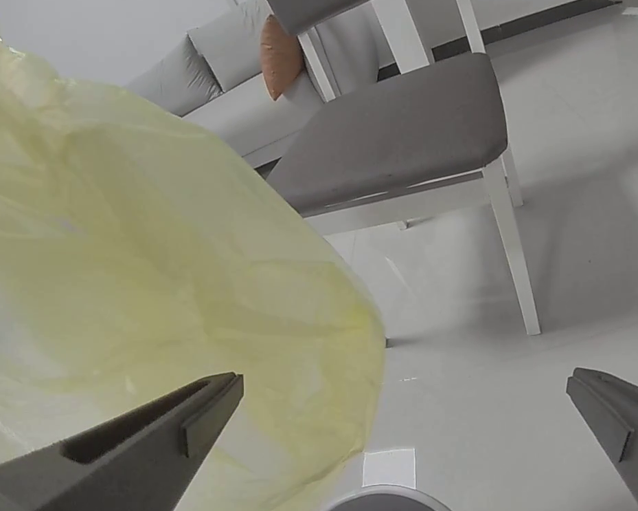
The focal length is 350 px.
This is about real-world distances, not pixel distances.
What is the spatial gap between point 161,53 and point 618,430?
8.672 feet

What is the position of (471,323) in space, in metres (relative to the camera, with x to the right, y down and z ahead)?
(0.309, 0.149, 0.692)

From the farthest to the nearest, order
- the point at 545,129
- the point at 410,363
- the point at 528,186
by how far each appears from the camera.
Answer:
the point at 545,129
the point at 528,186
the point at 410,363

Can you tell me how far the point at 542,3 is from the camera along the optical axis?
1.38 m

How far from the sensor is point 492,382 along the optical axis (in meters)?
0.59

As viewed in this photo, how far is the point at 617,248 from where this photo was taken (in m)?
0.57

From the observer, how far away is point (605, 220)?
626 millimetres

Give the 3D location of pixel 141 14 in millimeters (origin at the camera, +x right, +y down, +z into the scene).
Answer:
(-1212, -1449, 1887)

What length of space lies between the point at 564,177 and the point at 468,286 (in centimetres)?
40.9

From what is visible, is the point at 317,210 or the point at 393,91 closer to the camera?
the point at 317,210

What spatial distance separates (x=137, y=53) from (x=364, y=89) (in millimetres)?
2188

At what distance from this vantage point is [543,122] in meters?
0.95

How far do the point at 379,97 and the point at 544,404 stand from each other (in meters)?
0.61

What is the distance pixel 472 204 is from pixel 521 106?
970 mm

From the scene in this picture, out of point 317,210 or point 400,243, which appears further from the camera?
point 400,243

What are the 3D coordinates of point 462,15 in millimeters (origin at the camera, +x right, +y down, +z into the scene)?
(249, -440, 522)

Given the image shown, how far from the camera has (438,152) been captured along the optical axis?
37.7 cm

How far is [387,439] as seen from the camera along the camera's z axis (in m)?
0.64

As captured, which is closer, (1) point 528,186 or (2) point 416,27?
(1) point 528,186

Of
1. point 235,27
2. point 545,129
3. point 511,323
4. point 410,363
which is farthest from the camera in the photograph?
point 235,27

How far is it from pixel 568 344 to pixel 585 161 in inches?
21.33

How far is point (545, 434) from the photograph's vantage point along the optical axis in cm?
47.7

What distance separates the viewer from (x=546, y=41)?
4.345 ft
